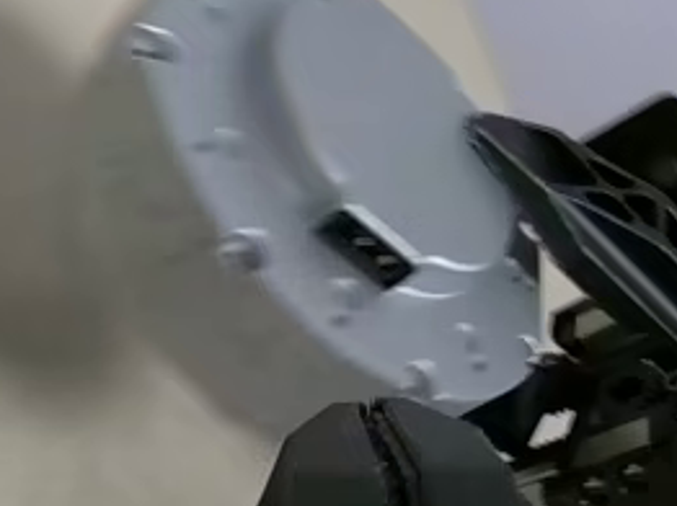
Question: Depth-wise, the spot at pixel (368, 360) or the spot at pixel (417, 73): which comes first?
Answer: the spot at pixel (368, 360)

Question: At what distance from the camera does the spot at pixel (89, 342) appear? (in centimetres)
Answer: about 23.4 cm

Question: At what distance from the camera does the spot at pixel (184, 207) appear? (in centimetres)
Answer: about 15.1 cm

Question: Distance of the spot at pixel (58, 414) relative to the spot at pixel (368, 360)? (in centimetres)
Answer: about 9.2 cm

